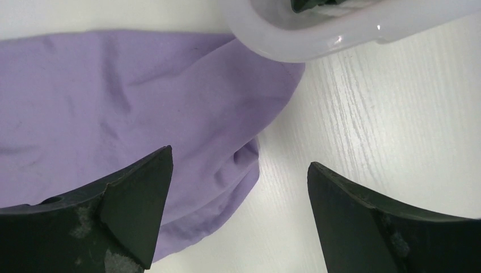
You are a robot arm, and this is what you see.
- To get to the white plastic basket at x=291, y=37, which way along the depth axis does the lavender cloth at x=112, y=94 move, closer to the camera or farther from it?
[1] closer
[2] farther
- 1
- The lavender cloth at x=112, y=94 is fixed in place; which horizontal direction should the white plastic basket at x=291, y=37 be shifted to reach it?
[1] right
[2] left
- 2
